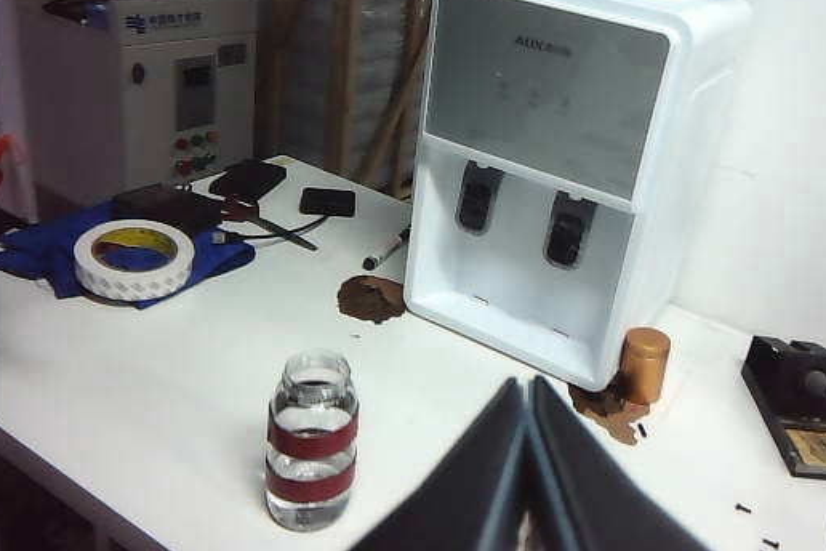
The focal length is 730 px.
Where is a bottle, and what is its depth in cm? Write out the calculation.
Pixel: (312, 410)
Endpoints: (307, 531), (316, 352)
Size in the image = √((316 − 307)² + (531 − 352)²) = 179 px
Real size ≈ 13.5 cm
Distance from the camera = focal length × real size / size in the image = 730 × 13.5 / 179 = 55.1 cm
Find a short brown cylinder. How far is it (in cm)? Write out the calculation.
Pixel: (647, 346)
Endpoints: (635, 403), (651, 328)
Size in the image = √((651 − 635)² + (403 − 328)²) = 77 px
Real size ≈ 7.8 cm
Distance from the camera = focal length × real size / size in the image = 730 × 7.8 / 77 = 73.9 cm
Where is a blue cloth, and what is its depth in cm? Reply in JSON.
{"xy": [39, 250], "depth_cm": 79.4}
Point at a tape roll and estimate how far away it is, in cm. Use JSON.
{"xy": [106, 279], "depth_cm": 73.1}
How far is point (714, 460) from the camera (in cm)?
68.8
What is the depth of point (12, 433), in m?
0.586
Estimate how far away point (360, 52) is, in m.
2.403
